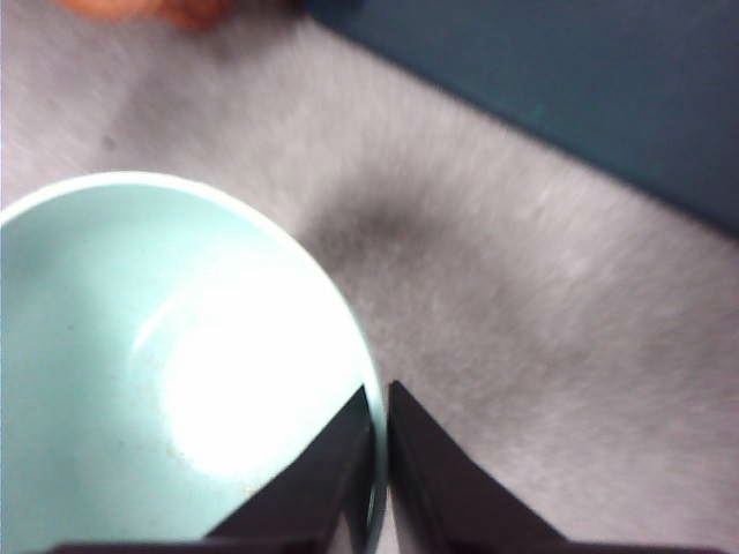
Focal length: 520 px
**Question:** What's farther from the viewpoint: the point at (566, 474) or the point at (495, 537)?
**Answer:** the point at (566, 474)

**Question:** What's the distance from my viewpoint to the point at (514, 483)?
**Answer:** 7.4 in

**Question:** What's the z-distance of the point at (415, 232) from the camera?
**Answer:** 8.3 in

